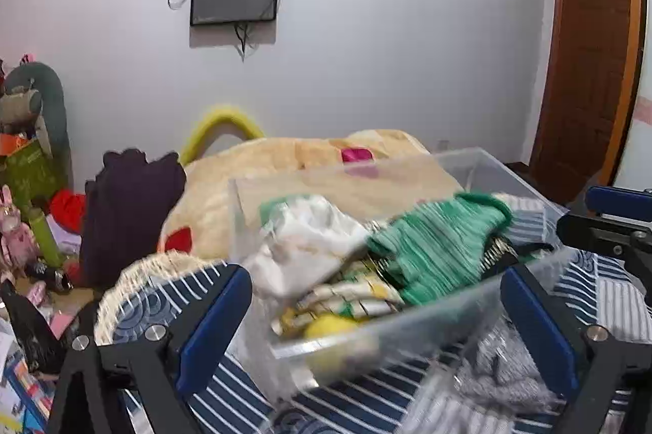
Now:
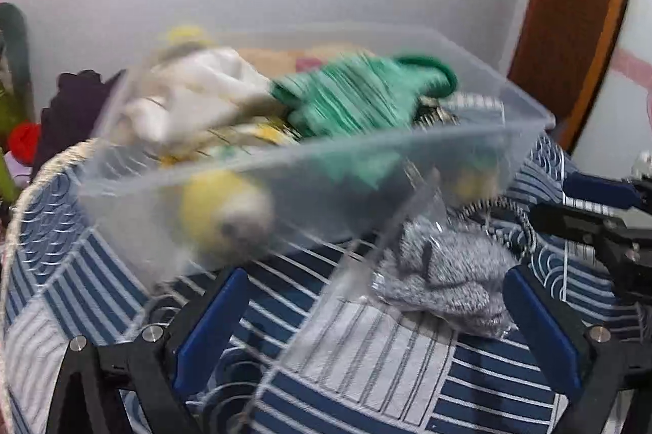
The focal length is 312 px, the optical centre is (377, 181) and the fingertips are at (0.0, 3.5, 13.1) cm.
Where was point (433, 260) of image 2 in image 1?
[500, 366]
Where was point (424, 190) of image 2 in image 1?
[492, 316]
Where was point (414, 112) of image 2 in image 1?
[482, 253]
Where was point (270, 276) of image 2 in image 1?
[376, 386]
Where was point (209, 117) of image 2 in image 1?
[321, 272]
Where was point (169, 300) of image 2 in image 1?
[293, 409]
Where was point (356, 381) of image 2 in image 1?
out of view
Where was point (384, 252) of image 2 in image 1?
[462, 361]
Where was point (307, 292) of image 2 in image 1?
[404, 395]
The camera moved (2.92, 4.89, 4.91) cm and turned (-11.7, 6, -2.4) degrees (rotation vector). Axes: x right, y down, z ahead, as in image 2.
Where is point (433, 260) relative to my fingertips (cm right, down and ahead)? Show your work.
Match in image 1: (500, 366)
Lens distortion: too large to triangulate
Depth by eye ~ 14.1 cm
Right of the camera = (x - centre x) * depth / focal length = (433 - 377) * 14.1 / 312 = 2.5 cm
Down from the camera = (y - centre y) * depth / focal length = (260 - 181) * 14.1 / 312 = 3.6 cm
Offset = (right, down, depth) - fingertips = (2.5, 3.6, 14.1) - (0.0, 3.5, 13.1) = (2.5, 0.1, 1.0) cm
Would closing now pinch that exact spot? maybe
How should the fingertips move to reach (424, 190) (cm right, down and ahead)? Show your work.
Match in image 1: (492, 316)
Lens distortion: too large to triangulate
Depth by eye ~ 15.7 cm
Right of the camera = (x - centre x) * depth / focal length = (424 - 377) * 15.7 / 312 = 2.4 cm
Down from the camera = (y - centre y) * depth / focal length = (190 - 181) * 15.7 / 312 = 0.5 cm
Offset = (right, down, depth) - fingertips = (2.4, 0.5, 15.7) - (0.0, 3.5, 13.1) = (2.4, -3.0, 2.6) cm
Would closing now pinch that exact spot? no
